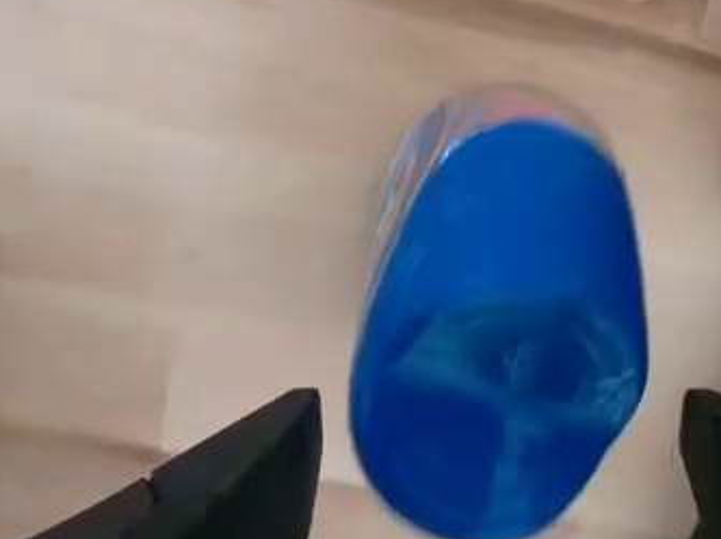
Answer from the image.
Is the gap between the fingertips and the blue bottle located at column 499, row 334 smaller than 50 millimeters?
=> yes
